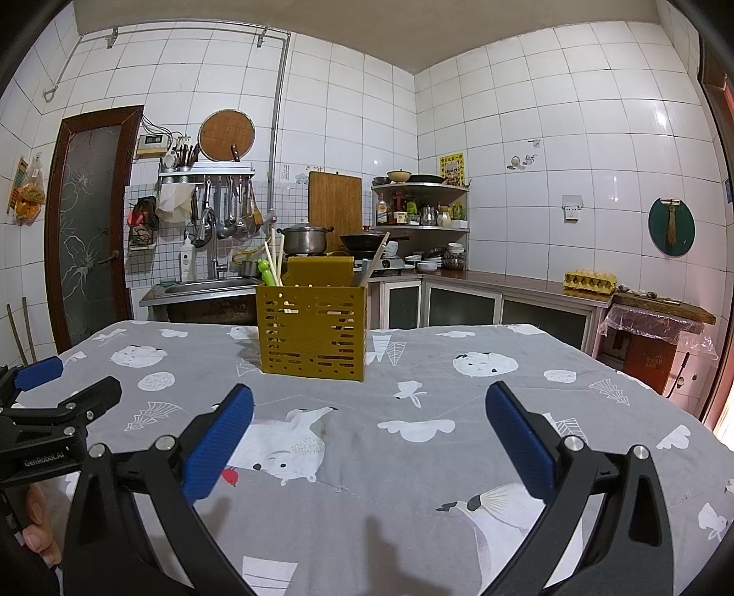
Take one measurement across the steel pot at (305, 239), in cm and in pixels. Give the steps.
Actual span ≈ 23.0 cm
Edge pixels: (284, 239), (326, 238)
Apparent span = √((326 - 284)² + (239 - 238)²) = 42 px
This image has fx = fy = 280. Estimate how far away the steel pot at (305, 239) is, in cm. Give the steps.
Depth = focal length · actual span / apparent span = 280 · 23.0 / 42 = 153.3 cm
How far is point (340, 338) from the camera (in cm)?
37.6
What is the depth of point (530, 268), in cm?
167.9
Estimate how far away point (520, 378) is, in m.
0.367
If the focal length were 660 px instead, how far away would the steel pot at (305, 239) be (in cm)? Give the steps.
Depth = focal length · actual span / apparent span = 660 · 23.0 / 42 = 361.4 cm
